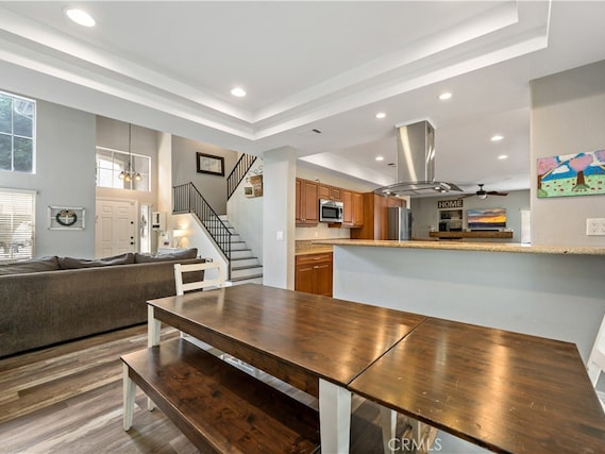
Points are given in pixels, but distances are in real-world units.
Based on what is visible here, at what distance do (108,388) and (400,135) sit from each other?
3657 millimetres

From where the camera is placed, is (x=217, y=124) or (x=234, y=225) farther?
(x=234, y=225)

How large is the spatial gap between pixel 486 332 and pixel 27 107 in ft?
30.2

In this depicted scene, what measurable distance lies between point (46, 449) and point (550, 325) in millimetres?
3301

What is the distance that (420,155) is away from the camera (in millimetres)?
3114

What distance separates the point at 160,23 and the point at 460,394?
9.29 ft

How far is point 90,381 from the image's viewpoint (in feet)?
7.79

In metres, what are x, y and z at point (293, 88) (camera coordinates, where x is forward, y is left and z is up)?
(2.99, 0.08, 1.47)

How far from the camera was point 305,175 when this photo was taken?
5564 mm

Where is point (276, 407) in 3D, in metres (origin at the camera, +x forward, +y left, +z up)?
(1.35, 0.12, -0.86)

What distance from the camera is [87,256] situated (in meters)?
6.96

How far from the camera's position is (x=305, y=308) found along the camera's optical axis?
1.78 m

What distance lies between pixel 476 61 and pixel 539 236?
144 cm

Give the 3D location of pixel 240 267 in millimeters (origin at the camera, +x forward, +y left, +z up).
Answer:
(5653, 1203, -801)

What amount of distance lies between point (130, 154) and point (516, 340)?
956cm

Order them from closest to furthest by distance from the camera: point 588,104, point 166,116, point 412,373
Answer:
point 412,373, point 588,104, point 166,116

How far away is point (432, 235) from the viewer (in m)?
9.75

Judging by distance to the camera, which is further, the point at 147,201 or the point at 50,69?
the point at 147,201

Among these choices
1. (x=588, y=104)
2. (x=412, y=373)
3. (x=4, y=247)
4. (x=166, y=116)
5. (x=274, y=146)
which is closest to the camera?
(x=412, y=373)

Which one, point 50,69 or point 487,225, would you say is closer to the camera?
point 50,69

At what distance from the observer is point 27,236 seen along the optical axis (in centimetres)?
629

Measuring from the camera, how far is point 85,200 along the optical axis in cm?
707

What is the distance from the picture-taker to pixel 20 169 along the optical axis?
6358 millimetres
